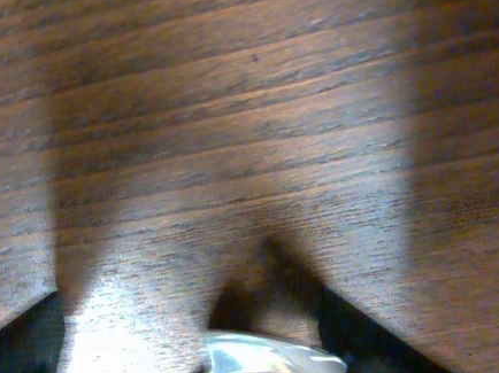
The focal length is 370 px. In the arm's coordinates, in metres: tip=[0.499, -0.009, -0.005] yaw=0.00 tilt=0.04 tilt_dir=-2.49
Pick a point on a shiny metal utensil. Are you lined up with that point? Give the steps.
Shiny metal utensil: pixel (243, 352)
Spot straight below the gripper: (190, 304)
Gap right in the image ≈ 0.014 m
Gap up in the image ≈ -0.016 m
Image right, in the arm's axes = (cos(yaw), sin(yaw)) = (cos(0.00), sin(0.00)) = (1.000, 0.000)
Image up, in the arm's axes = (-sin(yaw), cos(yaw)) = (0.000, 1.000)
Move = gap right × image right + gap up × image up = 0.014 × (1.000, 0.000) + (-0.016) × (0.000, 1.000) = (0.014, -0.016) m
Goal = tip + move = (0.499, -0.009) + (0.014, -0.016) = (0.513, -0.025) m
Distance to move = √(0.014² + (-0.016)²) = 0.021 m
Lined up (within 0.02 m)? 0.021 ≥ 0.02, so no
